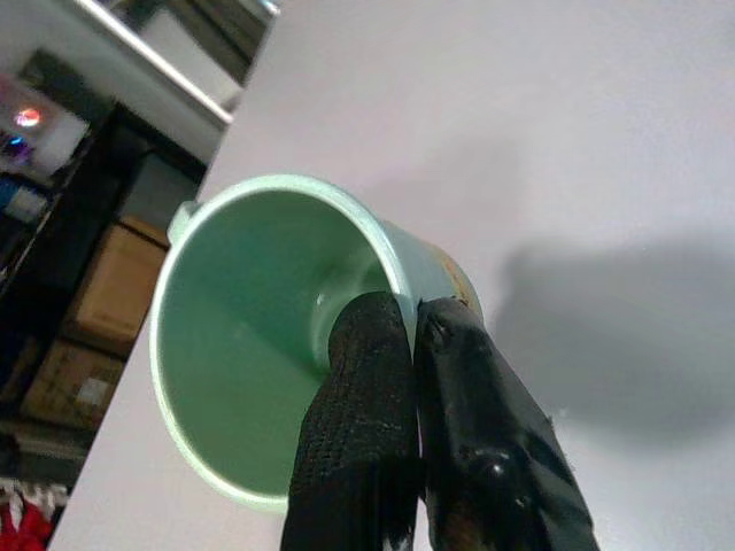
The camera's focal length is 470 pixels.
Using depth, how far is point (327, 425) from point (285, 357) in cm? A rough figure will do.
11
Would you say point (357, 140) or point (665, 521) is farther from the camera?
point (357, 140)
What's the camera's distance to point (285, 357) in cm? A rough figure will do.
17
